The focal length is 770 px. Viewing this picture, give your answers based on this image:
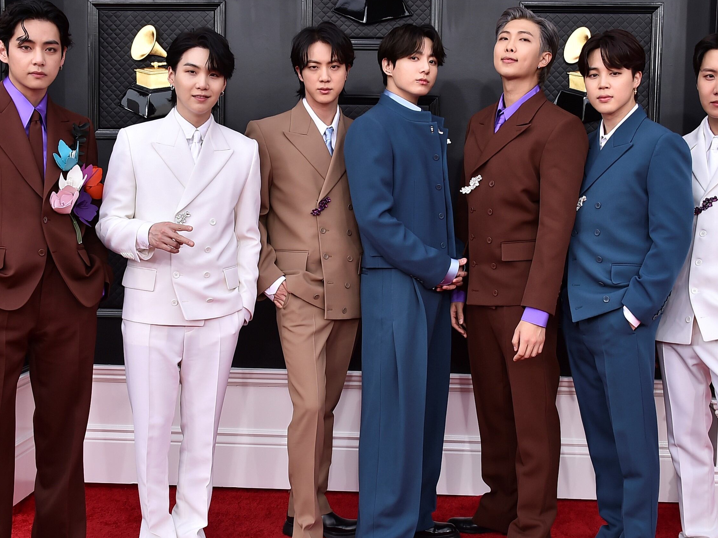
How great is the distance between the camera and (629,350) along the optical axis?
240cm

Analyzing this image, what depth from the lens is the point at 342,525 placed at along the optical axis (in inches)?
115

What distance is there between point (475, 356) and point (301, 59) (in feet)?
3.94

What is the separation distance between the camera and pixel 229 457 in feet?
11.0

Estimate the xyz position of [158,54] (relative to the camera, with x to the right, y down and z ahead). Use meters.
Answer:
(-0.86, -0.92, 3.37)

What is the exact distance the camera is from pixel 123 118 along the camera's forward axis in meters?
3.41

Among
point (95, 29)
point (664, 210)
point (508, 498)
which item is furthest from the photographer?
point (95, 29)

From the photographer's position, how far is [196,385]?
2.53m

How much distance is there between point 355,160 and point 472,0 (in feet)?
3.89

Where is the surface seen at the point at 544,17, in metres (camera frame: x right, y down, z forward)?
(0.79, -1.06, 3.28)

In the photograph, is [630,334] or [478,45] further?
[478,45]

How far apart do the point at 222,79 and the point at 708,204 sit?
1601 mm

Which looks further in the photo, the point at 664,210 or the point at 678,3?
the point at 678,3

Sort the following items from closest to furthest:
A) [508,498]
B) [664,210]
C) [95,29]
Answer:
[664,210] < [508,498] < [95,29]

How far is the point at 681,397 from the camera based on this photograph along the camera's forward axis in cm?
251

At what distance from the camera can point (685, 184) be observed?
2.36m

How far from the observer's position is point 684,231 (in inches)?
91.6

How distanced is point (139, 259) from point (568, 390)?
6.23 ft

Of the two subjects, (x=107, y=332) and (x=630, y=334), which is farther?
(x=107, y=332)

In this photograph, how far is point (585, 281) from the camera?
247cm

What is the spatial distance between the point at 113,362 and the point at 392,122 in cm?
174

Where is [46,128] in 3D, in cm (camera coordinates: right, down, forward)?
(-97, -43, 242)

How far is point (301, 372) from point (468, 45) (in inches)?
62.8
